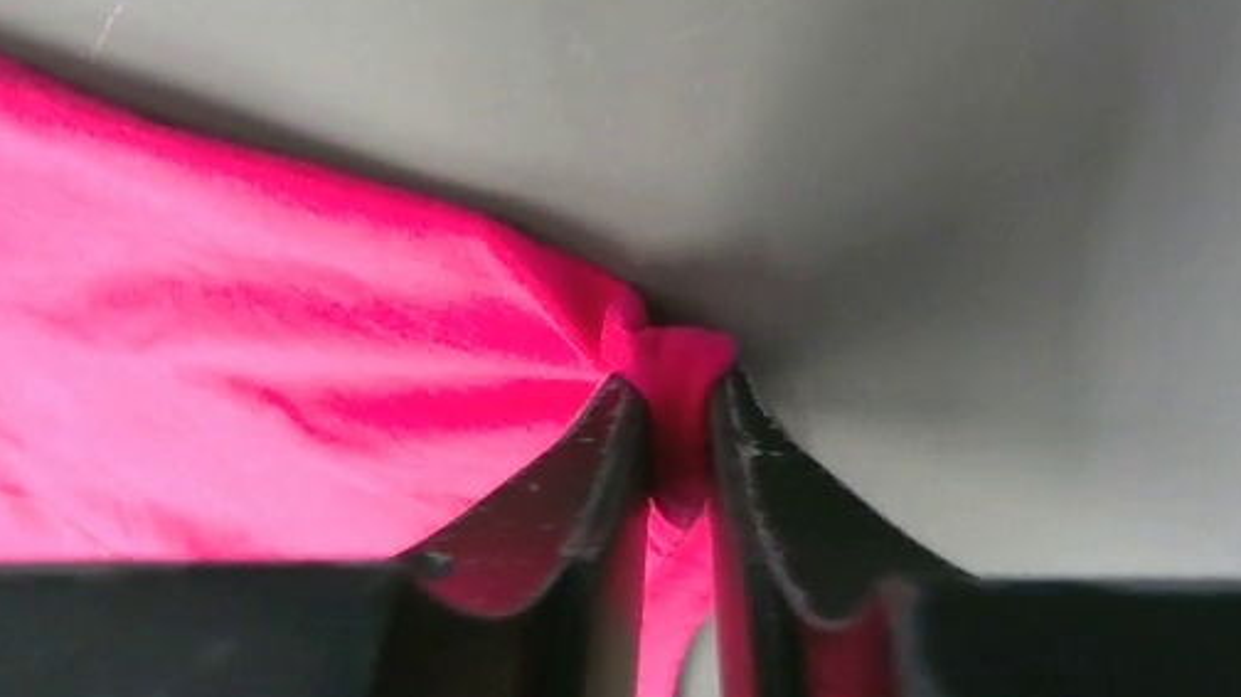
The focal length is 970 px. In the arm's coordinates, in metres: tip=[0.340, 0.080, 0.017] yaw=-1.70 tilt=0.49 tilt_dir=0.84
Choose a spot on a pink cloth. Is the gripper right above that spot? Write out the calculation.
Pink cloth: pixel (198, 350)
Where the gripper would land: (690, 365)
Gap right in the picture: about -0.117 m
Gap up in the picture: about -0.037 m
Picture right, in the arm's axes = (cos(yaw), sin(yaw)) = (cos(-1.70), sin(-1.70)) = (-0.129, -0.992)
Picture up, in the arm's axes = (-sin(yaw), cos(yaw)) = (0.992, -0.129)
Move = gap right * picture right + gap up * picture up = -0.117 * (-0.129, -0.992) + (-0.037) * (0.992, -0.129) = (-0.022, 0.121) m
Goal = tip + move = (0.340, 0.080) + (-0.022, 0.121) = (0.318, 0.201) m
Distance to move = sqrt((-0.022)^2 + 0.121^2) = 0.123 m
Lined up (within 0.02 m)? 0.123 >= 0.02, so no
